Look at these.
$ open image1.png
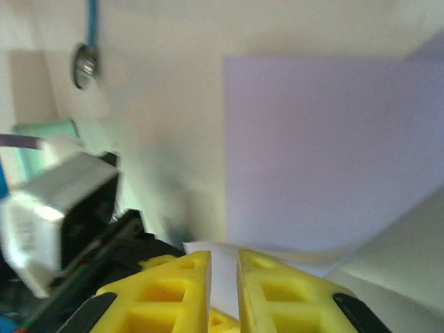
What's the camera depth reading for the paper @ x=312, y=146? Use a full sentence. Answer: The picture puts the paper @ x=312, y=146 at a depth of 95 mm.
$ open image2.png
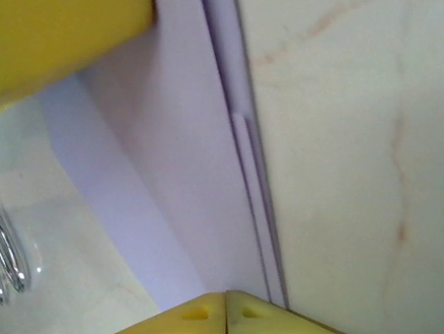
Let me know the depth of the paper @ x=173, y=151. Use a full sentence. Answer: The paper @ x=173, y=151 appears at a camera distance of 96 mm.
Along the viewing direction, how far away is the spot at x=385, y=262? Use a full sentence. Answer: The distance between the lens and the spot at x=385, y=262 is 63 mm.
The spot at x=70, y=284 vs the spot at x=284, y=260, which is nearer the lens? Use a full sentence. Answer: Checking the spot at x=70, y=284 against the spot at x=284, y=260, the one with less depth is the spot at x=284, y=260.
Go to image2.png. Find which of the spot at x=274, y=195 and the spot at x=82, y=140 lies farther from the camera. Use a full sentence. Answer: In terms of distance to the camera, between the spot at x=274, y=195 and the spot at x=82, y=140 the larger belongs to the spot at x=82, y=140.
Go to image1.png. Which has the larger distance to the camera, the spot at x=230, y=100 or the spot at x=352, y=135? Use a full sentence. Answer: Of the spot at x=230, y=100 and the spot at x=352, y=135, the one sitting further away is the spot at x=230, y=100.
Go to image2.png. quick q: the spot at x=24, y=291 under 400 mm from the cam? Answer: Yes.
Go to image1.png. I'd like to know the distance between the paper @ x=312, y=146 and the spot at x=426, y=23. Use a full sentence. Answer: The paper @ x=312, y=146 and the spot at x=426, y=23 sit about 44 mm from each other.
